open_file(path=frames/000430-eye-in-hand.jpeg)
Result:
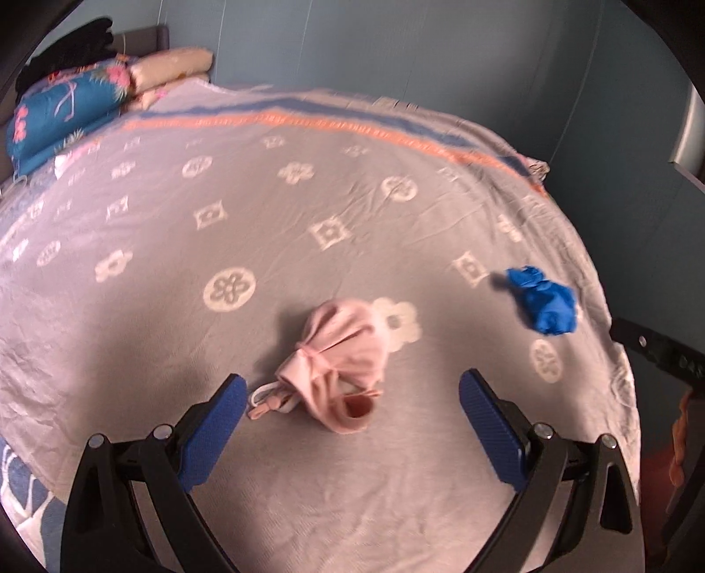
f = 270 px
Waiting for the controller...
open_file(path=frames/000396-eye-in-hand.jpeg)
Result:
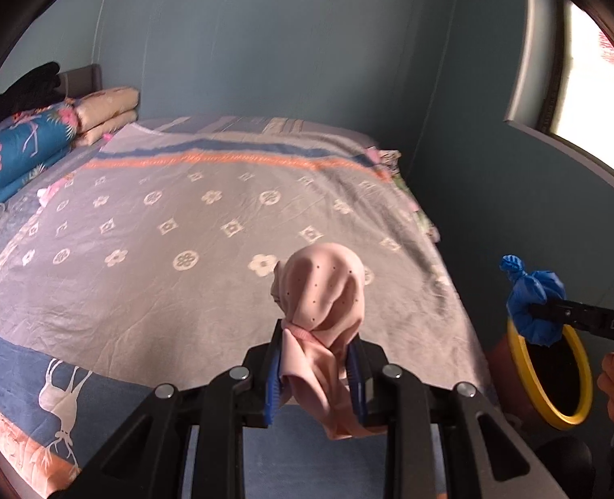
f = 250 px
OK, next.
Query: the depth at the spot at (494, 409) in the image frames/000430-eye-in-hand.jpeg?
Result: Close to 7.8 centimetres.
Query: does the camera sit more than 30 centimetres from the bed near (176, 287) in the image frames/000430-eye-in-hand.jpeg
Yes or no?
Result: No.
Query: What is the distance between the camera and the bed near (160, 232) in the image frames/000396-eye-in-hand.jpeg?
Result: Looks like 42.6 centimetres.
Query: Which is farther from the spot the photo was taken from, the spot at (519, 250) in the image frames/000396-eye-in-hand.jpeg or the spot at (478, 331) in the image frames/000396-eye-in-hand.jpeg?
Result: I think the spot at (478, 331) in the image frames/000396-eye-in-hand.jpeg.
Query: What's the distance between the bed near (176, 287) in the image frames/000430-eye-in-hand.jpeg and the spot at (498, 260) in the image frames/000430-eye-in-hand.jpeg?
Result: Just about 33.3 centimetres.
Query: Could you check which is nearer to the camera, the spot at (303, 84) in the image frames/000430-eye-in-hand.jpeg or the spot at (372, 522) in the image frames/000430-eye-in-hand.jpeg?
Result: Pretty sure it's the spot at (372, 522) in the image frames/000430-eye-in-hand.jpeg.
